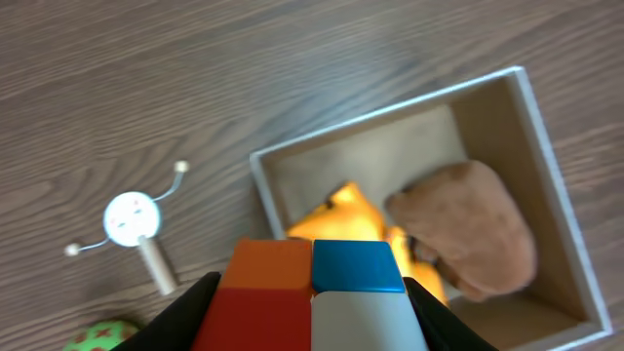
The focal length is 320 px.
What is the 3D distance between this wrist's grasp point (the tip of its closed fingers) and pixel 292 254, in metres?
0.013

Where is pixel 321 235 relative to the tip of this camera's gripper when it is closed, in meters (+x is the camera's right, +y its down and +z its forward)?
(0.007, 0.011, 0.146)

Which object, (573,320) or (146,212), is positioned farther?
(146,212)

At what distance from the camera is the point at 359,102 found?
30.6 centimetres

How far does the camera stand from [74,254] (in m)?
0.300

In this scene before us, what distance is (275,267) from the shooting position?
85 mm

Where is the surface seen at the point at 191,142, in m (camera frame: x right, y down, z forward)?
(-0.117, -0.032, 0.304)

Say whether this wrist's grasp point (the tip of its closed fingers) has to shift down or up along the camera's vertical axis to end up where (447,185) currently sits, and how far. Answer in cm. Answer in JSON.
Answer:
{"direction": "up", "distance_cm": 2.7}

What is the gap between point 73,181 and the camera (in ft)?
0.989

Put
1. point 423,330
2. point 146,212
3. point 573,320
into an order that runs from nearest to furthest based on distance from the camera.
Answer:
point 423,330 < point 573,320 < point 146,212

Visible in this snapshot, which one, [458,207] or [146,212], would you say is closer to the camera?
[458,207]

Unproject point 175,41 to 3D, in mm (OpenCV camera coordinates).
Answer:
(-132, -131, 304)

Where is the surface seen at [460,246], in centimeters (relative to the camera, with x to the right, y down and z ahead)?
(10.8, 5.1, 23.0)

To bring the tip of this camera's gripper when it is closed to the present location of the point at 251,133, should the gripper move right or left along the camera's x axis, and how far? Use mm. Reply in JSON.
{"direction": "left", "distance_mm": 59}

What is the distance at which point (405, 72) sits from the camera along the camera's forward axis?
307 millimetres

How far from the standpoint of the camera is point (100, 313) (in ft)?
0.987

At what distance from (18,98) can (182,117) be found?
15.9 cm

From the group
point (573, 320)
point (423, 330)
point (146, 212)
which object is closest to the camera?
point (423, 330)

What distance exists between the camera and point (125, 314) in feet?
0.989

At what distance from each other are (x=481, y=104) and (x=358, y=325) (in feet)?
0.796

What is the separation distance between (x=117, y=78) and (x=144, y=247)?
0.537ft

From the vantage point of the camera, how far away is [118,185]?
0.991 ft

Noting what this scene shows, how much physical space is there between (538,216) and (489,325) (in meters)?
0.094

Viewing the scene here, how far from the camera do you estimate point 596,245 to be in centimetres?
30.9

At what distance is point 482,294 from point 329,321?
222mm

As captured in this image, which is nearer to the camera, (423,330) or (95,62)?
(423,330)

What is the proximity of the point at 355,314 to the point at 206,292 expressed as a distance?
0.122 feet
